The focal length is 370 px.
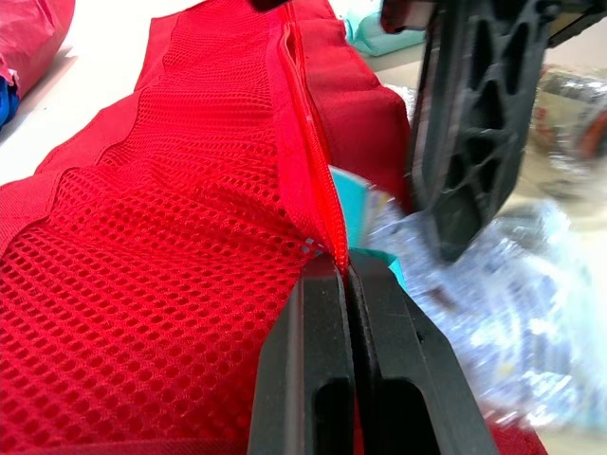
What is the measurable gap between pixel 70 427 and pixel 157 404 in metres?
0.02

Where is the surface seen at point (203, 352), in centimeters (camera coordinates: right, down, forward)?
(-2.6, 3.2, 9.5)

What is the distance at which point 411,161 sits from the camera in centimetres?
10.4

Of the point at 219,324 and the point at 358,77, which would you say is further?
the point at 358,77

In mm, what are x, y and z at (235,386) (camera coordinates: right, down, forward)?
(-16, 37, 87)

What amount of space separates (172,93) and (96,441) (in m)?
0.18

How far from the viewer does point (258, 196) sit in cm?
12.1

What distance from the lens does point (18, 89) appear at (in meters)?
0.38

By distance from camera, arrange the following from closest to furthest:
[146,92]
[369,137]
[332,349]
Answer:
[332,349] < [369,137] < [146,92]

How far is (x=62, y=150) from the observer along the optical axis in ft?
0.72

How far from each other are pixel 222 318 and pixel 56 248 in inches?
3.09

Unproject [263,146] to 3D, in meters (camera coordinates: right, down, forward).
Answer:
(-0.016, -0.032, 0.143)

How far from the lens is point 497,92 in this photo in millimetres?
96

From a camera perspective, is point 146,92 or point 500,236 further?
point 146,92

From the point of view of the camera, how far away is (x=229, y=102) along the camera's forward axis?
7.07 inches

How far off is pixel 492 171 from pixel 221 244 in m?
0.08

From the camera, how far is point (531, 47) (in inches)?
3.84

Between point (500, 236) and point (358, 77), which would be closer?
point (500, 236)

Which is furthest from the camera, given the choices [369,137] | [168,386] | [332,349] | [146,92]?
[146,92]

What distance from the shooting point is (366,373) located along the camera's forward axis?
0.199 feet

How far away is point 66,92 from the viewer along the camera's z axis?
39.1 centimetres

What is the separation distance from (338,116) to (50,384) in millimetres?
132

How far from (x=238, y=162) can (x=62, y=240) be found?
0.07 metres
